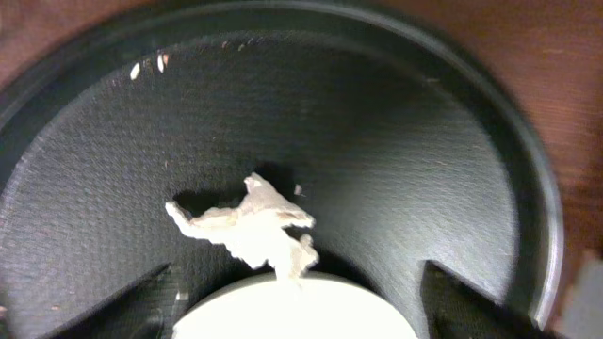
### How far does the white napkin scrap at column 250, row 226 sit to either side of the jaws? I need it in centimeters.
2.6 cm left.

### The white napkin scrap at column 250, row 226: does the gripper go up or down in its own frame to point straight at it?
Down.

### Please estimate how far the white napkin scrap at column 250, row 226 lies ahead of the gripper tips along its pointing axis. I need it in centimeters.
5.5 cm.

